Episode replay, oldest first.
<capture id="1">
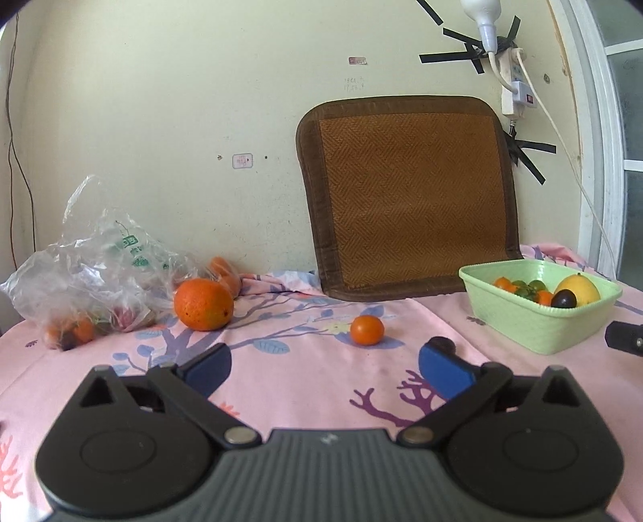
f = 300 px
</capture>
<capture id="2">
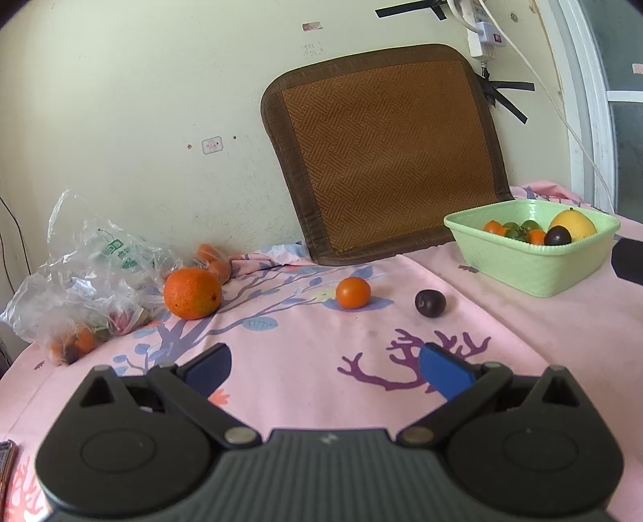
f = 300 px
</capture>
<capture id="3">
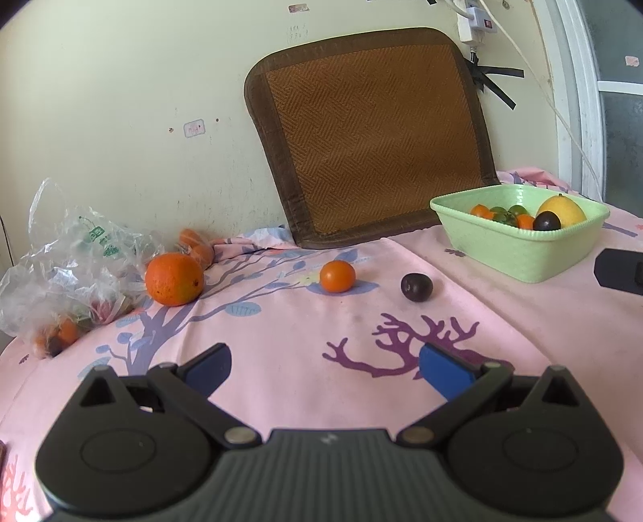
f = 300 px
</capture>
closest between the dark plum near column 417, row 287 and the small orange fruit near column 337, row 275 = dark plum
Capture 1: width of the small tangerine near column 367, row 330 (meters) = 0.03
